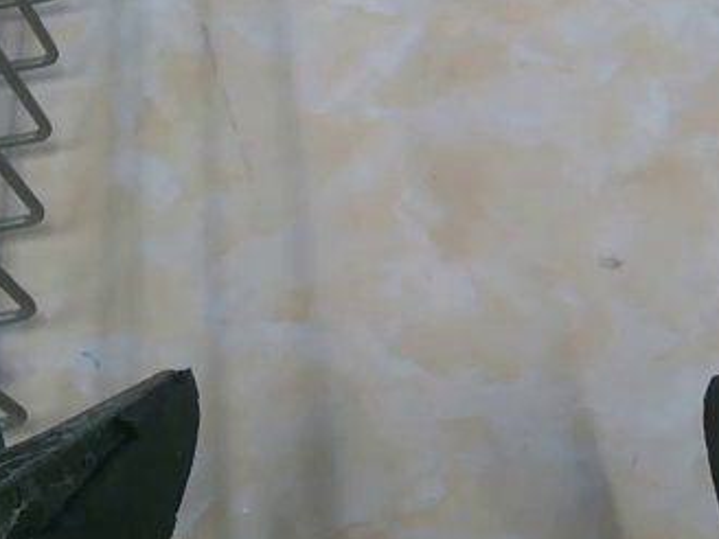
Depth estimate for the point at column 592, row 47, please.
0.267 m
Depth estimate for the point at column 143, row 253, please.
0.243 m
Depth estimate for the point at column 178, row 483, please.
0.149 m
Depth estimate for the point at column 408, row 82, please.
0.266 m
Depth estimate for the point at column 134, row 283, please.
0.238 m
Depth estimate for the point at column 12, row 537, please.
0.096 m
